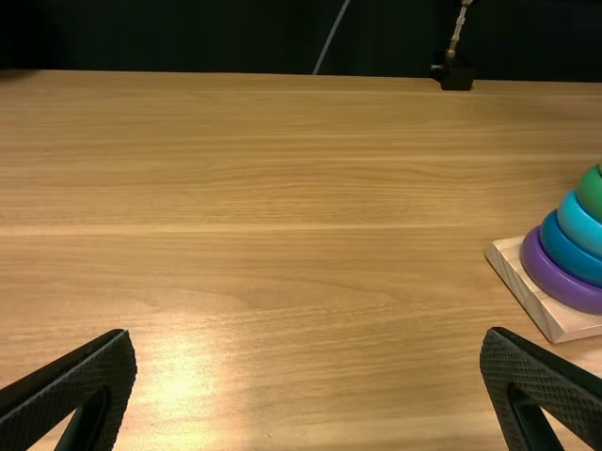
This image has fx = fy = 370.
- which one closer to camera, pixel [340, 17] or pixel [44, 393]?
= pixel [44, 393]
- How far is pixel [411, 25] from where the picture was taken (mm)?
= 549
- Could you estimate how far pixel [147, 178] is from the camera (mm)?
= 356
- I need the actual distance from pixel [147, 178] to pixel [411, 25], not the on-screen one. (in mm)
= 447
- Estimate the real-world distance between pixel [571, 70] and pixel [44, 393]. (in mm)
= 789
